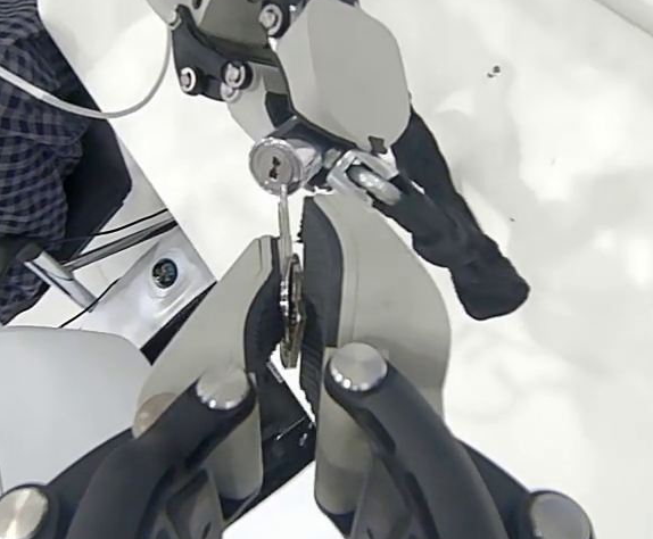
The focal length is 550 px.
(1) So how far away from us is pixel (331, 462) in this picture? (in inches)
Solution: 4
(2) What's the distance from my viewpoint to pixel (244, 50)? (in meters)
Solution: 0.21
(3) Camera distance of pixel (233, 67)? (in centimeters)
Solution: 19
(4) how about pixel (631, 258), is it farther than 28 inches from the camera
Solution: no
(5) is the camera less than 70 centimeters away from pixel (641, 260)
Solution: yes
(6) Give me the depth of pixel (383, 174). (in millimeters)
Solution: 174
